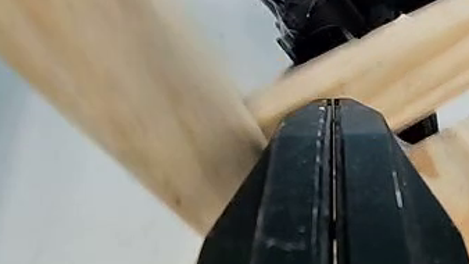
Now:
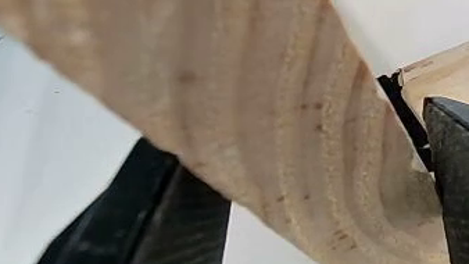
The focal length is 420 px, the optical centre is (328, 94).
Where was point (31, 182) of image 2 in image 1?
out of view
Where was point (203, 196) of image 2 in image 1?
on the gripper
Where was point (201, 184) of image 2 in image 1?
on the gripper
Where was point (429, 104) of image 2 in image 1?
on the gripper
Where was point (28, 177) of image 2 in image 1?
out of view
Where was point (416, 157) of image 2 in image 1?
on the gripper
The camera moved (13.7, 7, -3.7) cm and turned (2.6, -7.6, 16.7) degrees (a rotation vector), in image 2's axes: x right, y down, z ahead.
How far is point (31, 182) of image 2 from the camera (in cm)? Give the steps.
Same point in image 1: out of view, so can't triangulate
Depth by eye ≈ 23.8 cm
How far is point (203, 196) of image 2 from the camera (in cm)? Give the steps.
Same point in image 1: it moves with the camera, so can't triangulate
Depth by eye ≈ 7.0 cm
